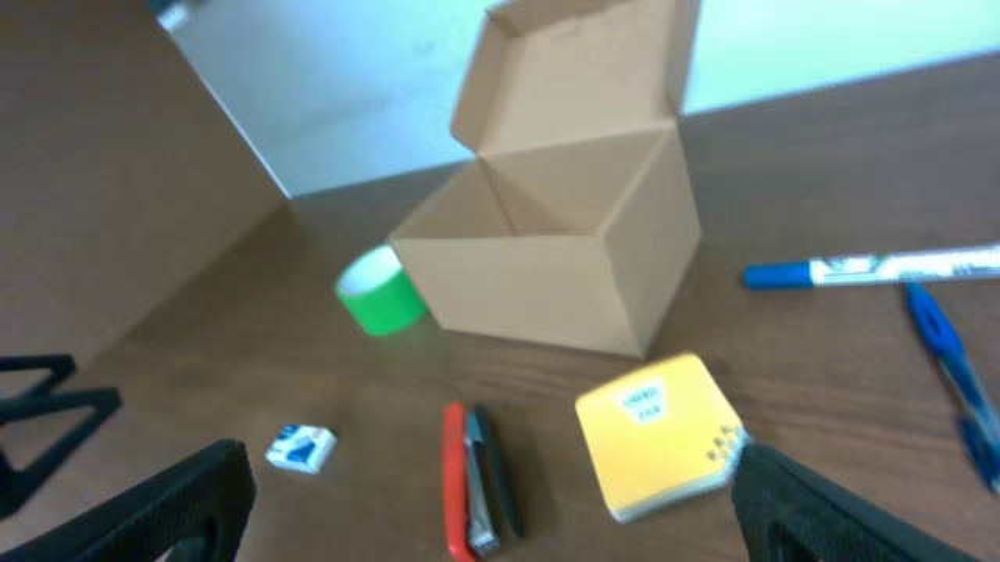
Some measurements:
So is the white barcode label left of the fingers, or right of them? right
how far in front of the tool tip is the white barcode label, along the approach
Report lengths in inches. 6.5 inches
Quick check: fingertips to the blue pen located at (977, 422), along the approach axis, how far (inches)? 4.2 inches
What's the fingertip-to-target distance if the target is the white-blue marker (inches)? 12.5 inches
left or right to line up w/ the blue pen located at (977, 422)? right
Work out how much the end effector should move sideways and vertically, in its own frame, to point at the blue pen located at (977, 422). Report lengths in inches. 8.3 inches right; 3.1 inches down
